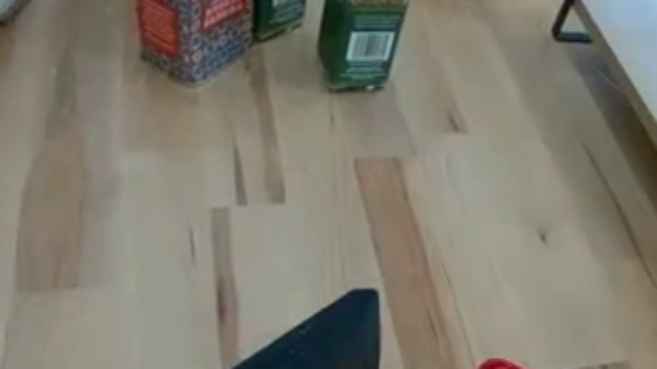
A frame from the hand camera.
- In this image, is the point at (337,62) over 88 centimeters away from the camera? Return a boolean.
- false
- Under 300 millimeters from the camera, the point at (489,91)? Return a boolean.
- false
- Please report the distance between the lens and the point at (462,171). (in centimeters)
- approximately 44.4 centimeters
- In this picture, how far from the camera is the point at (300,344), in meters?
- approximately 0.085 meters
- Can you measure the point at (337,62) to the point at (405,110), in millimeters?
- approximately 58 millimeters
